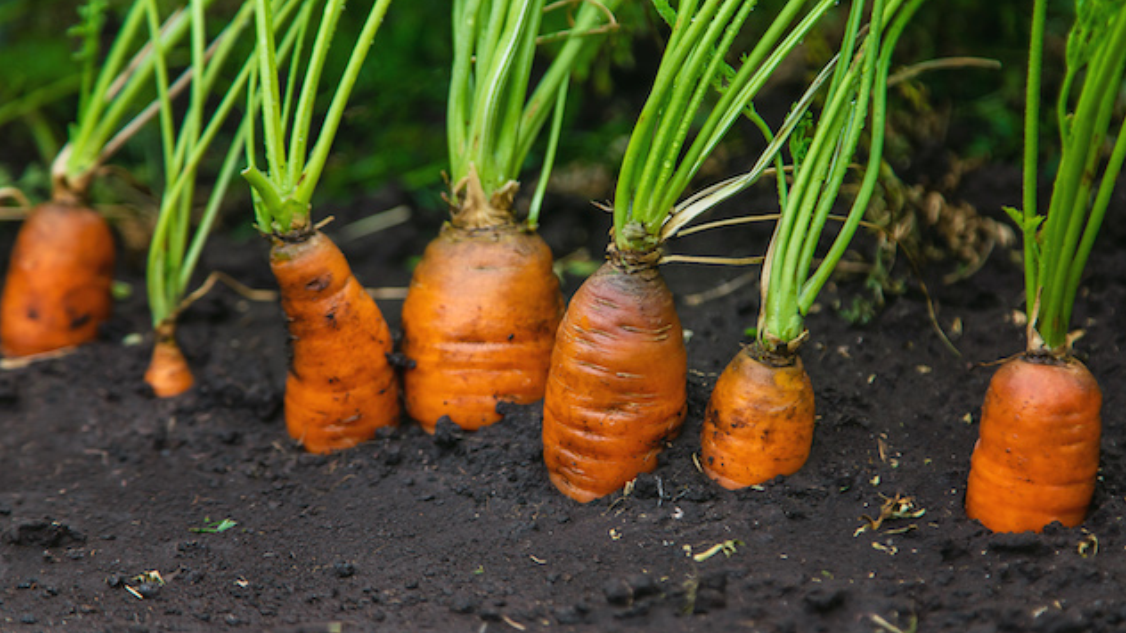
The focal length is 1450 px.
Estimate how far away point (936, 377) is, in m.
0.418
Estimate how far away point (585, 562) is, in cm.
36.2
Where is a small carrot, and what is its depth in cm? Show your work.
Location: (613, 380)
Edge pixels: (588, 500), (638, 261)
Size in pixels = √((638 - 588)² + (500 - 261)²) = 244 px
Actual size ≈ 6.5 cm
Depth = focal length · actual size / size in pixels = 1450 · 6.5 / 244 = 38.6 cm
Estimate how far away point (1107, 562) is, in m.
0.351
